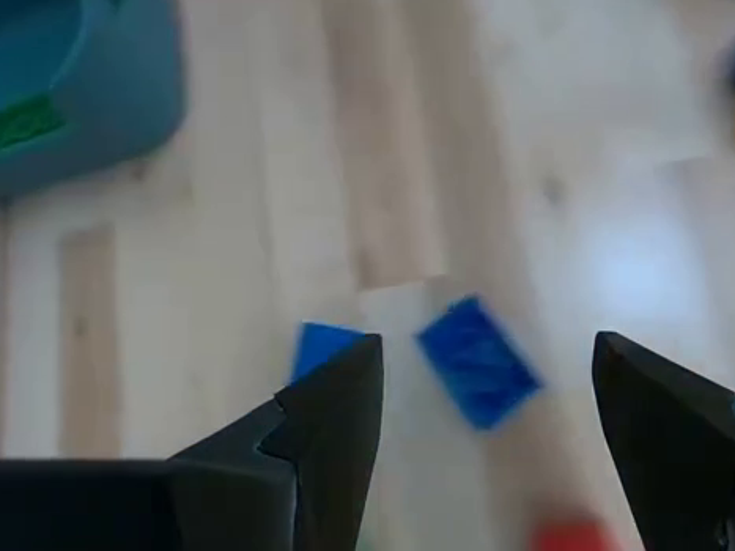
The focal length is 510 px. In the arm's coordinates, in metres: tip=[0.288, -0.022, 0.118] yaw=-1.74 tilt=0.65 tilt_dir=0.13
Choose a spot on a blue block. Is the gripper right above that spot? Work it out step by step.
Blue block: pixel (476, 359)
Spot straight below the gripper: (515, 381)
Error right in the picture ≈ -0.016 m
Error up in the picture ≈ 0.009 m
Picture right, in the arm's axes = (cos(yaw), sin(yaw)) = (cos(-1.74), sin(-1.74)) = (-0.168, -0.986)
Picture up, in the arm's axes = (-sin(yaw), cos(yaw)) = (0.986, -0.168)
Move = error right × picture right + error up × picture up = -0.016 × (-0.168, -0.986) + 0.009 × (0.986, -0.168) = (0.012, 0.014) m
Target = tip + move = (0.288, -0.022) + (0.012, 0.014) = (0.300, -0.008) m
Distance to move = √(0.012² + 0.014²) = 0.018 m
Lined up (within 0.02 m)? 0.018 < 0.02, so yes
